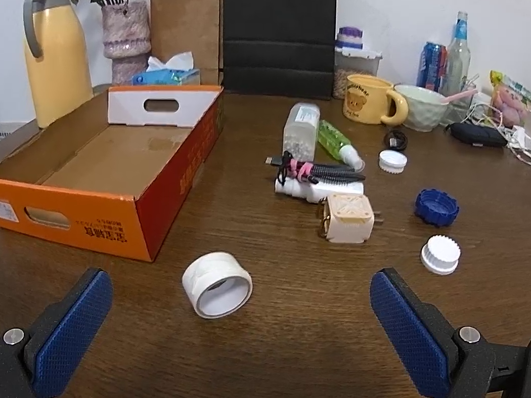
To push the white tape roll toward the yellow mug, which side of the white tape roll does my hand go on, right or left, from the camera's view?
left

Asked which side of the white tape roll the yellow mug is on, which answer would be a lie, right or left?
left

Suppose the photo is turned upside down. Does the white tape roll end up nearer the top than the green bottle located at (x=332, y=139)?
yes

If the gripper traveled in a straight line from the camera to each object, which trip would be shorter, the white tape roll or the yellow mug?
the white tape roll

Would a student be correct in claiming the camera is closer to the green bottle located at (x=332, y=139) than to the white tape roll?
no

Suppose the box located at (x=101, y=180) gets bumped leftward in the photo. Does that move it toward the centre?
no

